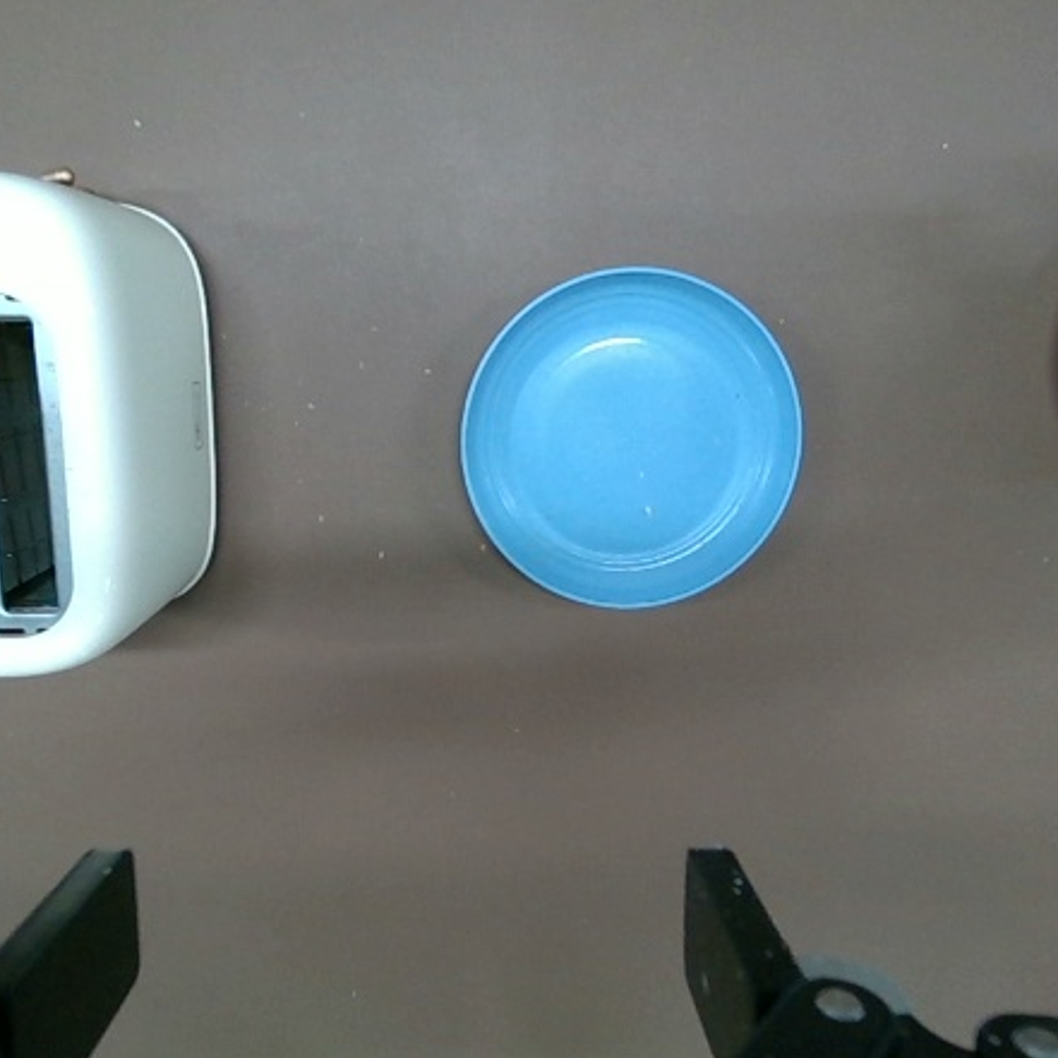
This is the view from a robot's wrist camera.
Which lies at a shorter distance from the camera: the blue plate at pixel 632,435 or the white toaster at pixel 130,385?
white toaster

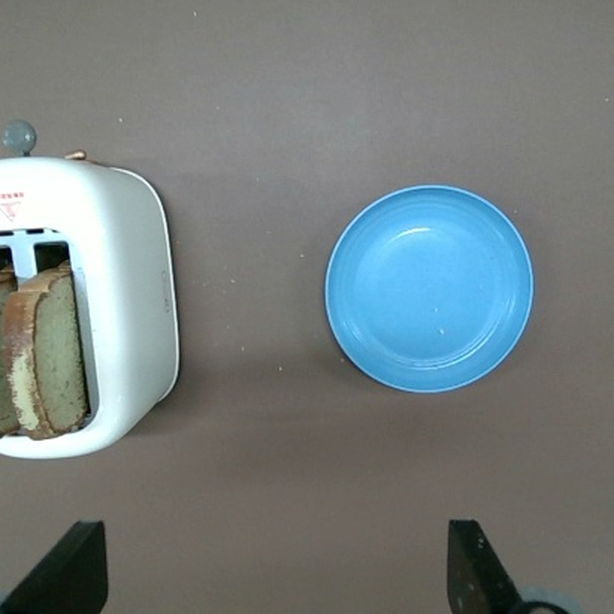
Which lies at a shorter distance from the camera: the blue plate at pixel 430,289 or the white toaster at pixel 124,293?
white toaster

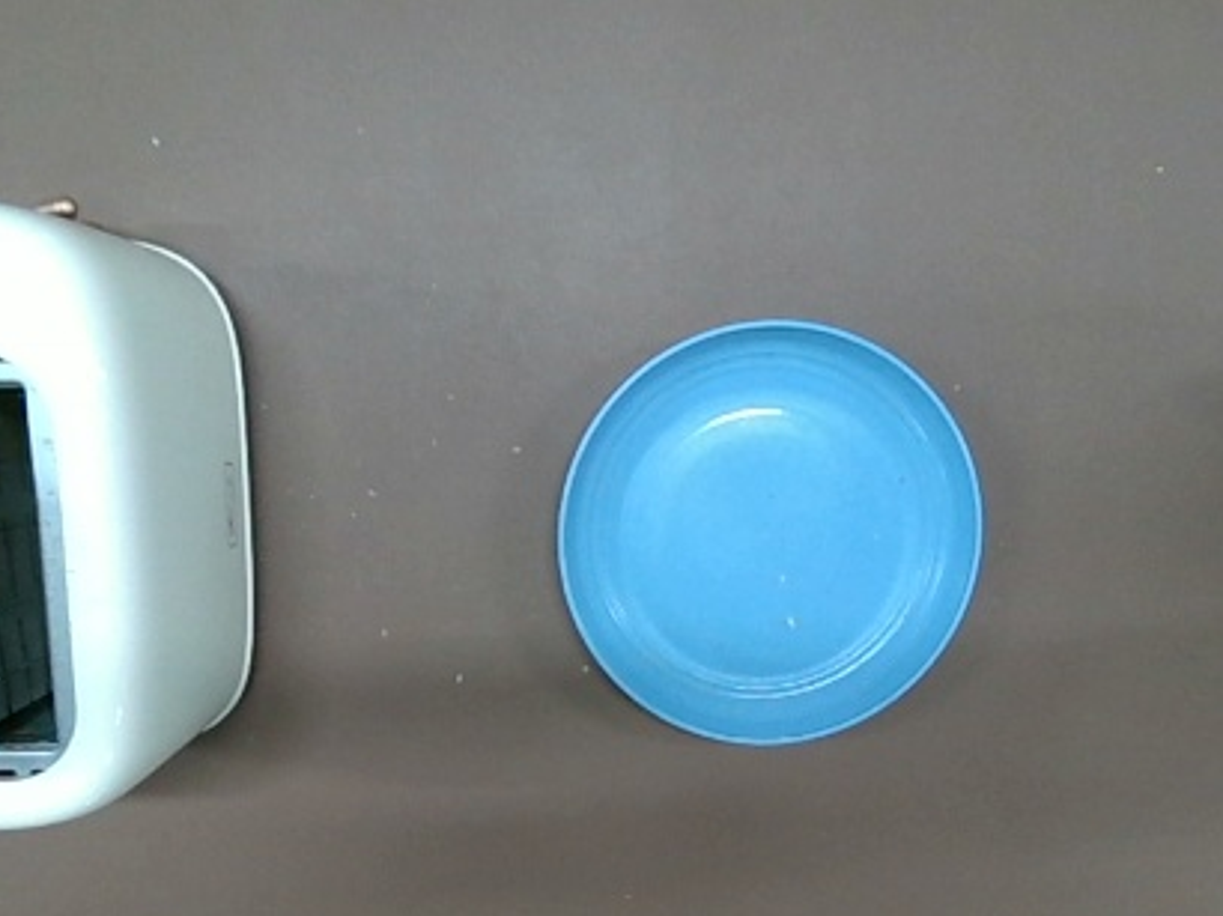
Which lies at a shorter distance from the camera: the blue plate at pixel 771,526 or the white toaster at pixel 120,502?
white toaster

